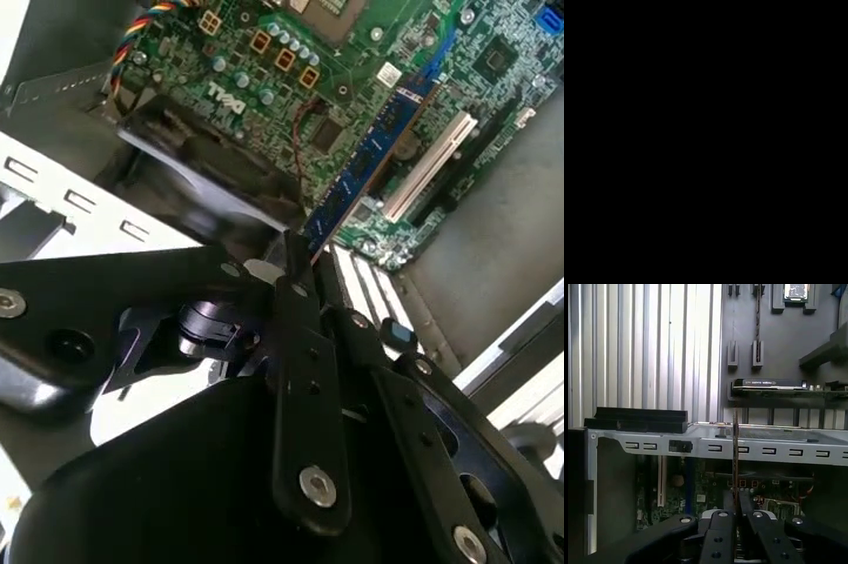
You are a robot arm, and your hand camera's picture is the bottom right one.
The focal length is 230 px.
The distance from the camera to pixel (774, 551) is 7.8 centimeters.
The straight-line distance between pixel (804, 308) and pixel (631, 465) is 34.1 centimeters.
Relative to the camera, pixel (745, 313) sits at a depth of 33.9 centimeters.
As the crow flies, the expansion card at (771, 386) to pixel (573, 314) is 31.8 centimeters.
